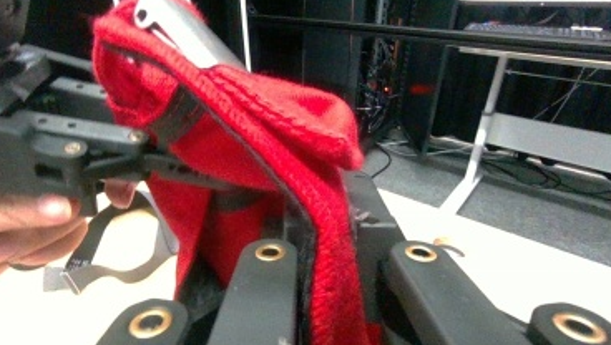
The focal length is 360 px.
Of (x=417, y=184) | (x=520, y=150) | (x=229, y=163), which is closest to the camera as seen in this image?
(x=229, y=163)

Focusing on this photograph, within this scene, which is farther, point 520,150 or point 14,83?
point 520,150

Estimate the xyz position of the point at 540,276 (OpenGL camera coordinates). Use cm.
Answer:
(31.1, -13.8, -48.8)

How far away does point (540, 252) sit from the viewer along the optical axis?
0.528 metres

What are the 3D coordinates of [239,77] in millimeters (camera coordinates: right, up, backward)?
(-14, 20, -76)

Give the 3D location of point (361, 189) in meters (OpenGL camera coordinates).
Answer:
(0.014, -0.004, -0.093)

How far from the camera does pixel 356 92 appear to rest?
177.7 centimetres

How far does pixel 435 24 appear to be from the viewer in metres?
1.775

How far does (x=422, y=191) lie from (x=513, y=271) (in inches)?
53.92

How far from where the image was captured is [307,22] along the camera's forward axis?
1363mm

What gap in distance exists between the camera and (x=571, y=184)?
1.871m

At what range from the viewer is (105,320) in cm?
40.4

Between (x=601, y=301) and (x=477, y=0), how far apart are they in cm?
135.6

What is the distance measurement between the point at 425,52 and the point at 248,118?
78.14 inches

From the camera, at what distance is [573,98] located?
174.6 centimetres

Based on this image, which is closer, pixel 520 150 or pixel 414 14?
pixel 520 150

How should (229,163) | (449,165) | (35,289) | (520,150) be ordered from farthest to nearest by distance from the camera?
(449,165)
(520,150)
(35,289)
(229,163)

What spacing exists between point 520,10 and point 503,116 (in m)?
0.432

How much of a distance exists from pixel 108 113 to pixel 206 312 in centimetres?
12.9

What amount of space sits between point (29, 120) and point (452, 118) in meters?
2.299

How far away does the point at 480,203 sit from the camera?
1.739m

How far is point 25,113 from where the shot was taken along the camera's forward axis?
13.0 cm

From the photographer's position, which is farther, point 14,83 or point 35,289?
point 35,289
